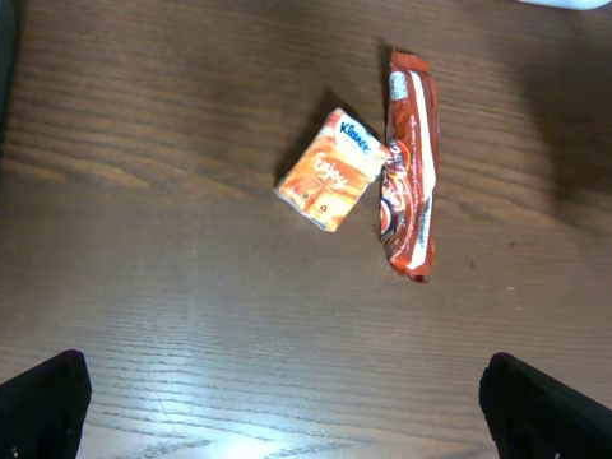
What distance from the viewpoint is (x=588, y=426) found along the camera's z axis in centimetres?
6.5

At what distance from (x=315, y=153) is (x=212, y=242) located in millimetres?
99

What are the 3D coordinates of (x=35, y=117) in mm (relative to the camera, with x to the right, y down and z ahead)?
(-193, -80, 283)

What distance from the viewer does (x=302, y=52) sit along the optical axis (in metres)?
0.318

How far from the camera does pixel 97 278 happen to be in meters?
0.288

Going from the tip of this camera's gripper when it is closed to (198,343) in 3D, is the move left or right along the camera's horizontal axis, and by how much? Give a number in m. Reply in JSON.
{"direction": "left", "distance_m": 0.073}

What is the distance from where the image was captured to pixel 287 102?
12.42 inches

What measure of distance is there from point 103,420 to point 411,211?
269 millimetres

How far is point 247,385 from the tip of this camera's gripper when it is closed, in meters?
0.229

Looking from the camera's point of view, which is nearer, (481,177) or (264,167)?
(264,167)

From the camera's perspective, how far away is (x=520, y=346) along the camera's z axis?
34.4cm

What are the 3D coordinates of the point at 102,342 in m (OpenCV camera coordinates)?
(-0.146, 0.081, 0.288)

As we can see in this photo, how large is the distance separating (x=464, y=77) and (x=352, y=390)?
0.869 feet

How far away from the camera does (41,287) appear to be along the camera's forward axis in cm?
28.1

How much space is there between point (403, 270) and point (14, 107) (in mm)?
307

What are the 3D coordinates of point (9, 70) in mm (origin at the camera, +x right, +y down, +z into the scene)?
(-211, -113, 280)

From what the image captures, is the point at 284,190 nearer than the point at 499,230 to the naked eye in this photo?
Yes

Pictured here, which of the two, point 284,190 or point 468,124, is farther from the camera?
point 468,124

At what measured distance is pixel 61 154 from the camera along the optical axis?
0.937ft

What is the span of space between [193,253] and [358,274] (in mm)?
126

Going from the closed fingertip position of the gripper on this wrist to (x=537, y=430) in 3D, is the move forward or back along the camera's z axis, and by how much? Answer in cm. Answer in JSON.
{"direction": "back", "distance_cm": 1.7}

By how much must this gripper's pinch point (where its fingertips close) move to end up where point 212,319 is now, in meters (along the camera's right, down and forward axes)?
(-0.063, 0.032, 0.207)

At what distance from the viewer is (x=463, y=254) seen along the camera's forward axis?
1.106 feet

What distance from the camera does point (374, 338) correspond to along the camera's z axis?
32.3 centimetres

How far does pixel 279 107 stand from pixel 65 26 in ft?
0.543
